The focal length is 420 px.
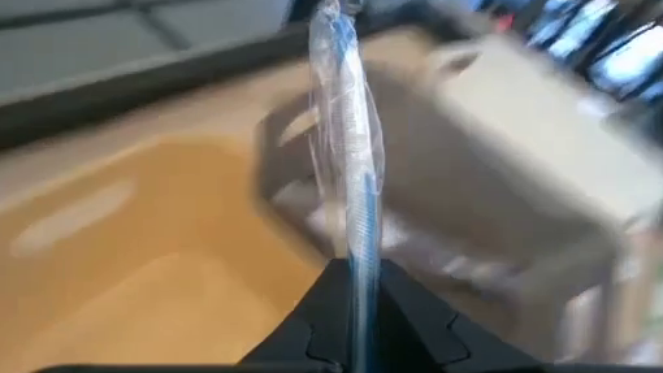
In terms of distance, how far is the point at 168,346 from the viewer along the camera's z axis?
7.72 inches

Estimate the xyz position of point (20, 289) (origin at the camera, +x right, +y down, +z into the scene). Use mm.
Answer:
(-117, 39, 154)

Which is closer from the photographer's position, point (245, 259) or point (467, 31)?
point (245, 259)

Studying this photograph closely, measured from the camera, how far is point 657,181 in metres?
0.337

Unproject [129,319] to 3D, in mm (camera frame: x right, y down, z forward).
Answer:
(-97, 64, 198)

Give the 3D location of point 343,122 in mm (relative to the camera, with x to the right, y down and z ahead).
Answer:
(3, -16, 111)

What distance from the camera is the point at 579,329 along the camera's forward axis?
301 millimetres

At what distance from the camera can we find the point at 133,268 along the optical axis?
0.205 m

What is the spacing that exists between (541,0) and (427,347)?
190.5 cm

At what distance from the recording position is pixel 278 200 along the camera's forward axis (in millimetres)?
201

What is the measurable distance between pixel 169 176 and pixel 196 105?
147 mm

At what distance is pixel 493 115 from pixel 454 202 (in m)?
0.113

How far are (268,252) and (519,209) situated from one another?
0.190 m

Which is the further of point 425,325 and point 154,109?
point 154,109

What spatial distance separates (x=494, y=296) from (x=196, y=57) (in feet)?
0.942

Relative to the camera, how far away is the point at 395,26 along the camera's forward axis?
21.17 inches

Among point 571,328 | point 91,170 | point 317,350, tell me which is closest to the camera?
point 317,350

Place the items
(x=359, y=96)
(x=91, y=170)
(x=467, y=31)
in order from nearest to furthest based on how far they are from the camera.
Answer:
(x=359, y=96), (x=91, y=170), (x=467, y=31)

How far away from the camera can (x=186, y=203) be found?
20.1 cm

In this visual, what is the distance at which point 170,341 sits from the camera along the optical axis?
0.198m

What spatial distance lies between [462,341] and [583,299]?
319 millimetres

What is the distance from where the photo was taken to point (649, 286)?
0.361 m
